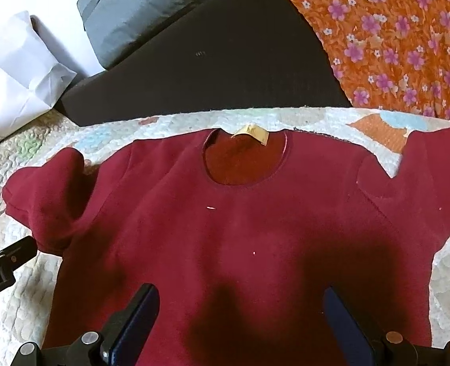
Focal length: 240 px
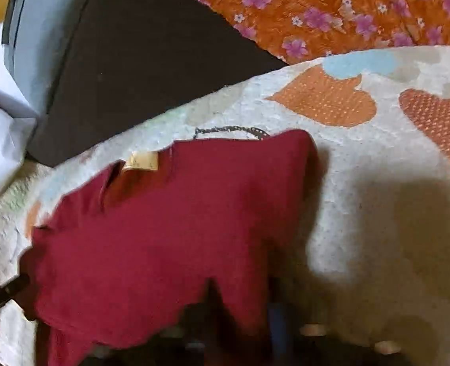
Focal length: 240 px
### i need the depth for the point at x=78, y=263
The depth at the point at x=78, y=263 is 19.4 cm.

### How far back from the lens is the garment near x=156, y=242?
The garment near x=156, y=242 is at a depth of 16.0 cm.

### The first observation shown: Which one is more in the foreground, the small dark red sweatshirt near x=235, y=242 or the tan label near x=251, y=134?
Between the tan label near x=251, y=134 and the small dark red sweatshirt near x=235, y=242, the nearer to the camera turns out to be the small dark red sweatshirt.

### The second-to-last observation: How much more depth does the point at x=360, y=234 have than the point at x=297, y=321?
Relative to the camera, the point at x=360, y=234 is deeper than the point at x=297, y=321 by 3.0 cm.

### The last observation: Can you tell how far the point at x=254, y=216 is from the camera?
The depth of the point at x=254, y=216 is 13.8 cm.

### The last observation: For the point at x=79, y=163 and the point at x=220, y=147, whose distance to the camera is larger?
Out of the point at x=79, y=163 and the point at x=220, y=147, the one further from the camera is the point at x=79, y=163.

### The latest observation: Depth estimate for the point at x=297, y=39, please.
The depth of the point at x=297, y=39 is 25.3 cm.

